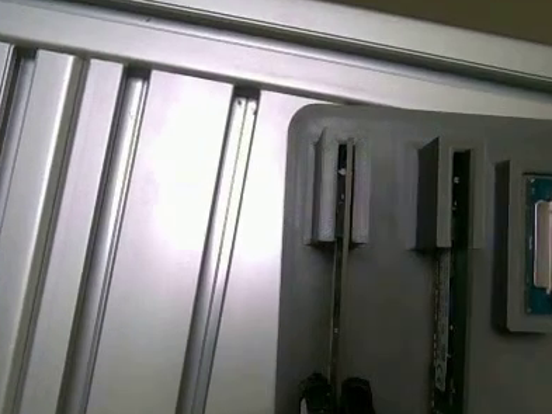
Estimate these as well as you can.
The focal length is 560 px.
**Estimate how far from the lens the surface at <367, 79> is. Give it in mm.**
209 millimeters

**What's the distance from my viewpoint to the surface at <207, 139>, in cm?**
20.3 centimeters

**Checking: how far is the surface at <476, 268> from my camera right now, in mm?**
192 millimeters

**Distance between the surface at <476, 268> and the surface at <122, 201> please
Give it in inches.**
5.0 inches

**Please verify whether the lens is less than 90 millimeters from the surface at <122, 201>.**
no

